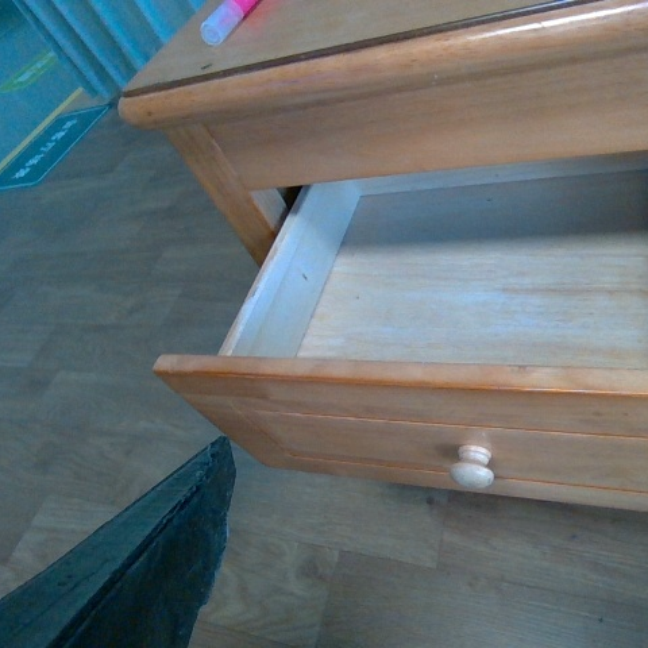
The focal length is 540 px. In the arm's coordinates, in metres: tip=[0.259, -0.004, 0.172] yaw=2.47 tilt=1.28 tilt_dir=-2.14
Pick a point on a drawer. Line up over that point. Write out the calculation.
Drawer: at (508, 385)
Going straight down, the gripper lands: below the picture
Offset right in the picture ≈ 0.006 m
Offset up in the picture ≈ 0.094 m
Picture right, in the arm's axes = (cos(yaw), sin(yaw)) = (cos(2.47), sin(2.47)) = (-0.783, 0.622)
Picture up, in the arm's axes = (-sin(yaw), cos(yaw)) = (-0.622, -0.783)
Move = offset right × picture right + offset up × picture up = 0.006 × (-0.783, 0.622) + 0.094 × (-0.622, -0.783) = (-0.063, -0.070) m
Target = tip + move = (0.259, -0.004) + (-0.063, -0.070) = (0.196, -0.074) m
Distance to move = √((-0.063)² + (-0.070)²) = 0.094 m
Already lined up (within 0.02 m)? 0.094 ≥ 0.02, so no
